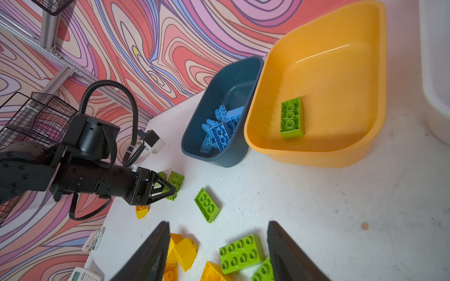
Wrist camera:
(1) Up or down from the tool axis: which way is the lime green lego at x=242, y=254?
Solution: down
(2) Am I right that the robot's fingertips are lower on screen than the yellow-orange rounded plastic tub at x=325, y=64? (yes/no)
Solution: yes
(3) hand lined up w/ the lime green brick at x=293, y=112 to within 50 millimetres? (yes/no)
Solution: no
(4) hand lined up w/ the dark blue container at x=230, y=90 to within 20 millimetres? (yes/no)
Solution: no
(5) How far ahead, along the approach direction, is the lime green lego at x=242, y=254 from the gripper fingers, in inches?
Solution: ~2.6 inches
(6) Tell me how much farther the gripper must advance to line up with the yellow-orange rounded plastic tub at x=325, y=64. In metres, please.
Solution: ~0.258 metres
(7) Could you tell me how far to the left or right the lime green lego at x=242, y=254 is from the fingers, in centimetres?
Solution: 4.0 centimetres right
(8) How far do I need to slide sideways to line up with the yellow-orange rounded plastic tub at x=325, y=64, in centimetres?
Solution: 21.0 centimetres right
